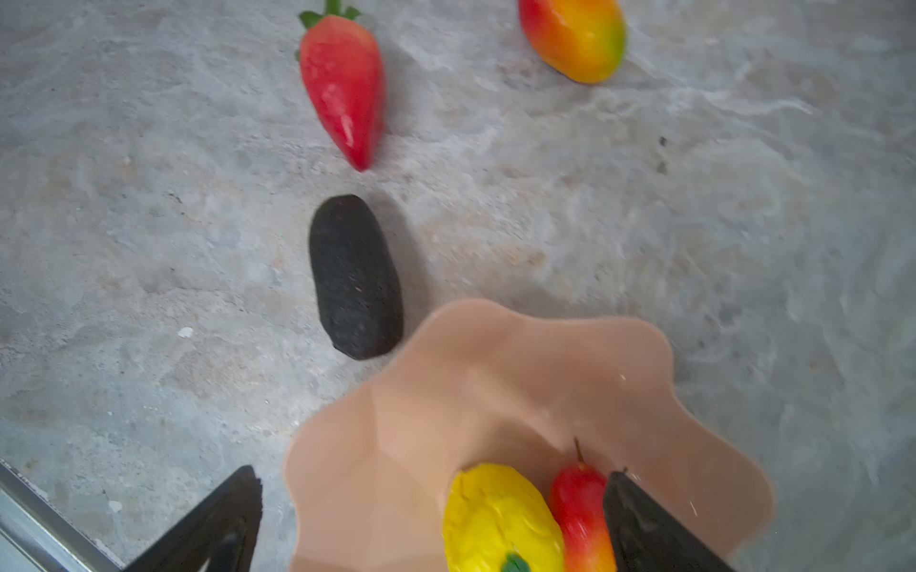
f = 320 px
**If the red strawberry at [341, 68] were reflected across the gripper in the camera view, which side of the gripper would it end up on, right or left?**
right

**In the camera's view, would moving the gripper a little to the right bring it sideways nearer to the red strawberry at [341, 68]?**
no

